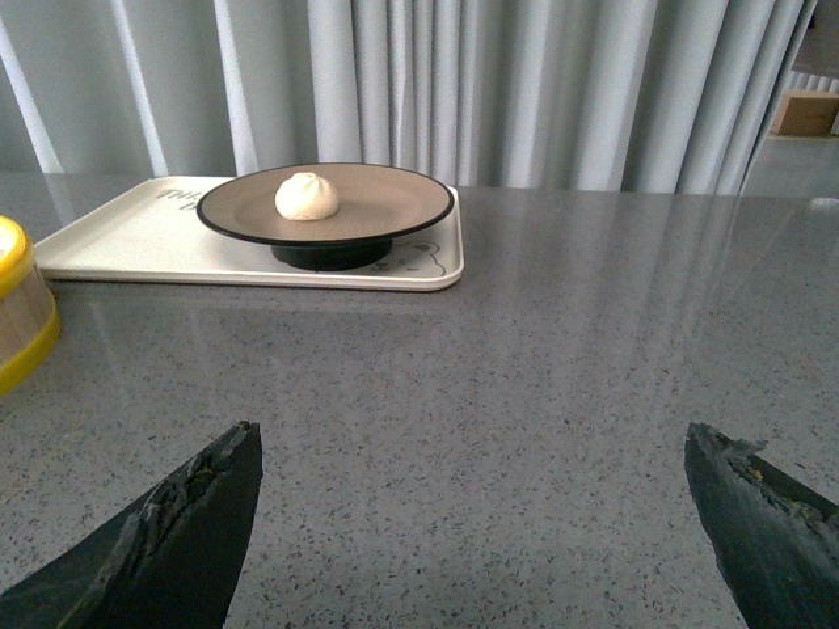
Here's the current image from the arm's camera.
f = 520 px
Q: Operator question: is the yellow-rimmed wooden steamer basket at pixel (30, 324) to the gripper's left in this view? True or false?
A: true
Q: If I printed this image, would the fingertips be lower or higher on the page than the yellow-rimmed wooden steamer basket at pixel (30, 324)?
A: lower
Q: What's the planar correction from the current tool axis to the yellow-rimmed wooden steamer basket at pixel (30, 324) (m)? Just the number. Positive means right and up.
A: (-0.25, -0.09)
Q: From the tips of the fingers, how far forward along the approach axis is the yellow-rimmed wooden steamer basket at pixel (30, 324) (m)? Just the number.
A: 0.20
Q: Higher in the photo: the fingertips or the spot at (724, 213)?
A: the spot at (724, 213)
